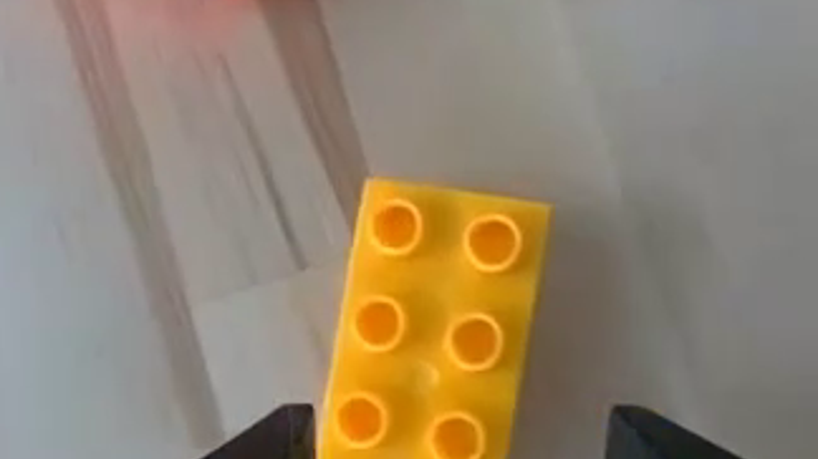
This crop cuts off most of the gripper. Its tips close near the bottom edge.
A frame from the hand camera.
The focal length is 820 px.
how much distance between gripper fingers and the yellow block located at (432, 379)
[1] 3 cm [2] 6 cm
[1] 3 cm
